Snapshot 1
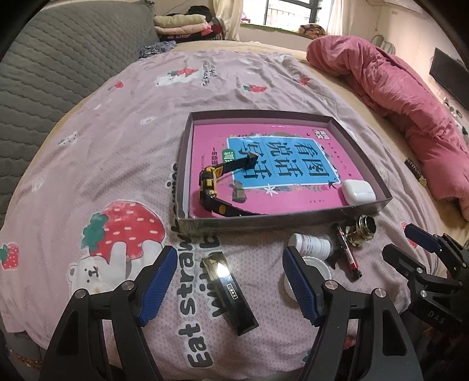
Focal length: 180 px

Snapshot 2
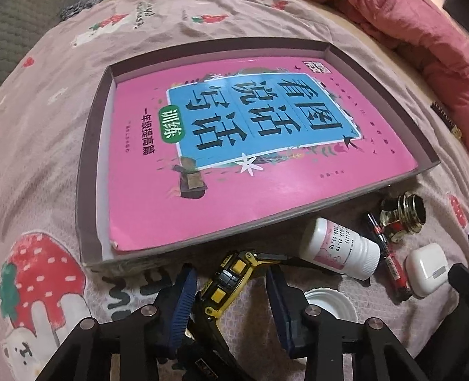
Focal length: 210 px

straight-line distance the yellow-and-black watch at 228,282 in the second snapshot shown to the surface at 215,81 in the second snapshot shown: 194 mm.
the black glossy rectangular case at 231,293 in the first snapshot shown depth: 150 mm.
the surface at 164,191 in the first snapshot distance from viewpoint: 230 mm.
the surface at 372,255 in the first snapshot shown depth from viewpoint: 189 mm.
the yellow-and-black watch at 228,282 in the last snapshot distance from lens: 98 mm.
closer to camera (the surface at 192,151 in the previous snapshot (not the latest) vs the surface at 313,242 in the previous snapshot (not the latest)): The surface at 313,242 in the previous snapshot (not the latest).
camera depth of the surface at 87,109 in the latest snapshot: 185 mm.
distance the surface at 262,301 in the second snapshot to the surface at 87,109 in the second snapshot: 253 mm.
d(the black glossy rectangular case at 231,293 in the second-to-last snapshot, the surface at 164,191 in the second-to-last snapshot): 155 mm.
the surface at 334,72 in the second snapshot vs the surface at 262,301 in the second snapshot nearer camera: The surface at 262,301 in the second snapshot.
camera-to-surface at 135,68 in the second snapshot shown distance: 202 mm.
